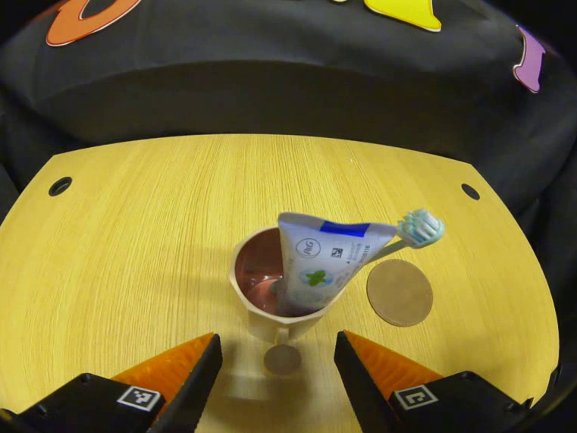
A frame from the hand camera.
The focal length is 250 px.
(1) depth check: pixel [166, 139] vs pixel [121, 177], which is farther
Return JSON.
Solution: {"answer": "pixel [166, 139]"}
(2) How far is pixel [350, 330] from me, looking through this camera? Measure in mm. Return JSON.
Solution: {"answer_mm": 203}
(3) For pixel [164, 376] and pixel [114, 385], whose distance to the camera is larger? Return JSON.
Solution: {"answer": "pixel [164, 376]"}
(4) Give me the range from the camera to pixel [408, 355]. Measure in mm. Return JSON.
Solution: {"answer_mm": 184}
(5) Please compute the straight-line distance between pixel [161, 272] and pixel [408, 355]. Measure in mm. Return JSON.
Solution: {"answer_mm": 276}
(6) Tell me how far into the scene pixel [161, 272] sits, measured from the camera. Measure in mm. Return JSON.
Solution: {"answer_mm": 219}
(7) how far is it pixel [121, 177] to pixel [164, 376]
Measure in mm. Return JSON.
Solution: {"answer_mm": 349}
